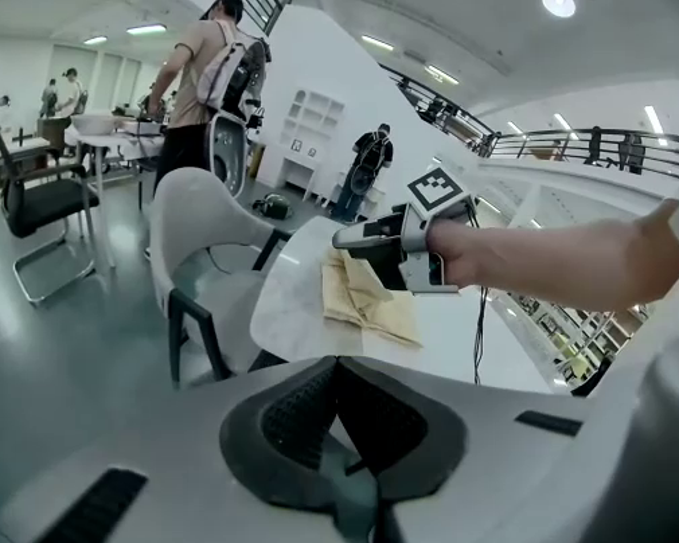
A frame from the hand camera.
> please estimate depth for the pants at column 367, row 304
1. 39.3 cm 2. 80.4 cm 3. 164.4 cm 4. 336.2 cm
1. 39.3 cm
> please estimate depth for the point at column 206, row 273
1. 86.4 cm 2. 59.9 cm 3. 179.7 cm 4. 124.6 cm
4. 124.6 cm
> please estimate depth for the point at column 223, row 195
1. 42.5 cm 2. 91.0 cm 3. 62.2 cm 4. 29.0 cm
3. 62.2 cm
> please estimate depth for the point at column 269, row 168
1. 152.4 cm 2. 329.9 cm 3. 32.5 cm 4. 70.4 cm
2. 329.9 cm
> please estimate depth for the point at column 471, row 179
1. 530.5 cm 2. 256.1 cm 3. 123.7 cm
1. 530.5 cm
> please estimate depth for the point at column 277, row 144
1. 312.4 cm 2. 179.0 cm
1. 312.4 cm
